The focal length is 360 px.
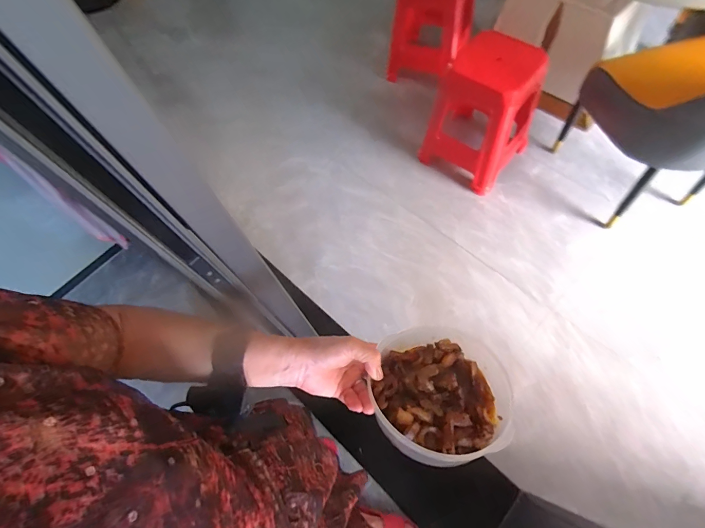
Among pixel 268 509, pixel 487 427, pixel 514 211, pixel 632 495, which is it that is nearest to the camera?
pixel 268 509

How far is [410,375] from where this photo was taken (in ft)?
1.475

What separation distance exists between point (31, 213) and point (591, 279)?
2.127 meters

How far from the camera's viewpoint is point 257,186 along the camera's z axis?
6.273 feet

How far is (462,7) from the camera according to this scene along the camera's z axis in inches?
67.84

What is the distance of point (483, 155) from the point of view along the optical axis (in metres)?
1.517

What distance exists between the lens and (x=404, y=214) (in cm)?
166.7

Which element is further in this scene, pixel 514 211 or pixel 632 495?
pixel 514 211

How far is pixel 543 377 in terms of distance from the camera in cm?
129.4

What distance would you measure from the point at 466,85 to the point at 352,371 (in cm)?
133.1

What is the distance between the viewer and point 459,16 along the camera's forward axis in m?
1.773

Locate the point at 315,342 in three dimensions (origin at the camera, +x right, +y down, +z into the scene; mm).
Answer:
(-43, 92, 427)

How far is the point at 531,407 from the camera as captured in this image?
128.7 cm

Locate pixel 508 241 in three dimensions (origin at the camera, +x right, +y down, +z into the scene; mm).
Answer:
(661, -97, 1537)

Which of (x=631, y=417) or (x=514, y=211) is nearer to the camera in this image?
(x=631, y=417)

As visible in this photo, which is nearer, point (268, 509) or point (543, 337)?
point (268, 509)

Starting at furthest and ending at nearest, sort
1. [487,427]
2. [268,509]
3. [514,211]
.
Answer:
[514,211]
[487,427]
[268,509]

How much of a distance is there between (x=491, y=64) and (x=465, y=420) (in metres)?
1.471

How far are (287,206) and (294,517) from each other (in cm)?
145.7

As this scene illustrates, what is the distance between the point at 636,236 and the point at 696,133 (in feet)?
1.800

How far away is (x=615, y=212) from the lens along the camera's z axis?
5.048ft

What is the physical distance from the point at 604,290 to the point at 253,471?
159.7 centimetres

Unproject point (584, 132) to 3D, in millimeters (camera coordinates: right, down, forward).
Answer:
(1078, -610, 1690)
